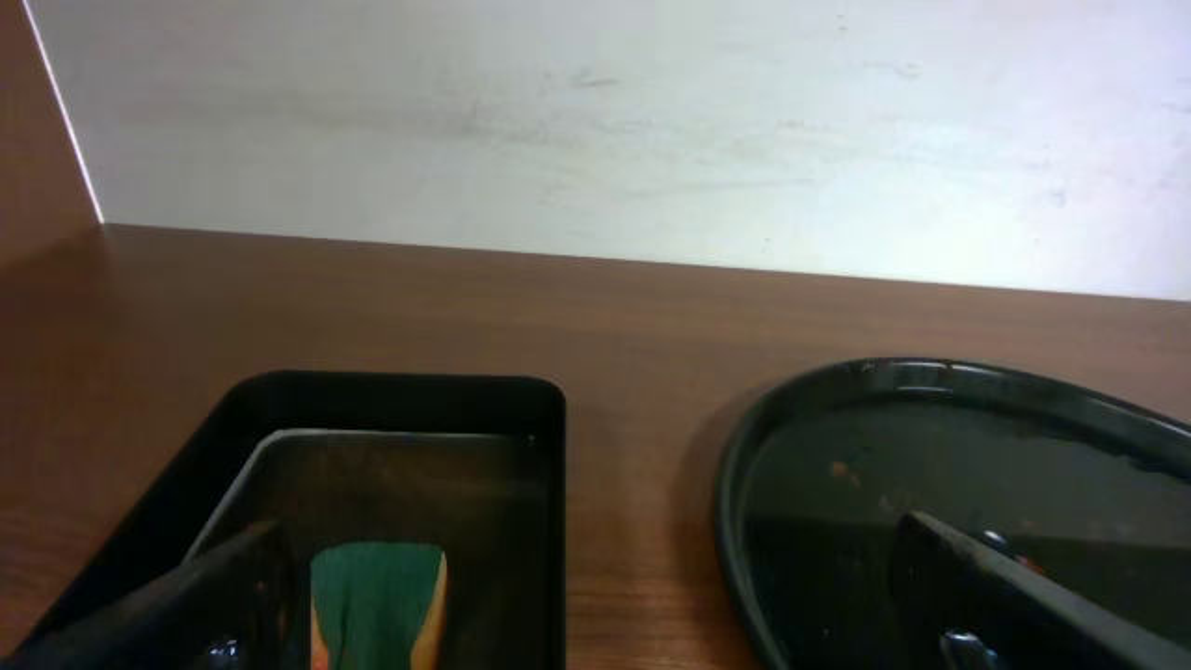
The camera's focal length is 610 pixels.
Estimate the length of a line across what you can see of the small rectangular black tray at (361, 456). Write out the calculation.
Actual span ≈ 18.9 cm
Opposite edges: (129, 514), (562, 525)
Apparent span = √((562 − 129)² + (525 − 514)²) = 433 px
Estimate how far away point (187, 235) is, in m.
0.617
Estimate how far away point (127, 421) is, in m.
0.368
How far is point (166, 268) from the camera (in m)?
0.548
